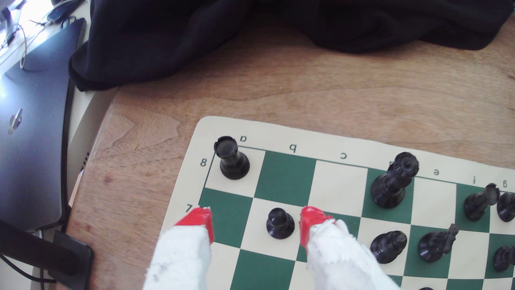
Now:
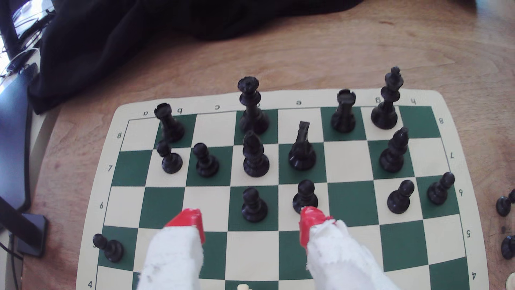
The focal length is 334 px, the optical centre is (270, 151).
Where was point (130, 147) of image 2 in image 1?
[219, 184]
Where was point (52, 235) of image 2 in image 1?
[99, 272]
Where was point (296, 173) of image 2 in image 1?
[421, 264]
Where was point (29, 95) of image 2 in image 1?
[73, 70]
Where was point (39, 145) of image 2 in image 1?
[82, 136]
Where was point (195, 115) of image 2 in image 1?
[314, 160]
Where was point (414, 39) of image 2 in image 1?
out of view
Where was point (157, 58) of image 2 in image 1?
[260, 55]
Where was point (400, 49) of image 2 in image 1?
out of view
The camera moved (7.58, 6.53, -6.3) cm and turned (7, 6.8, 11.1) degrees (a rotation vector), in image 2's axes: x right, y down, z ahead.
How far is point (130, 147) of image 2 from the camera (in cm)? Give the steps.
Match in image 1: (219, 184)
Lens distortion: too large to triangulate
Depth by eye ≈ 28.6 cm
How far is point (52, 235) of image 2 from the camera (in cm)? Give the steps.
Match in image 1: (99, 272)
Lens distortion: too large to triangulate
Depth by eye ≈ 23.9 cm
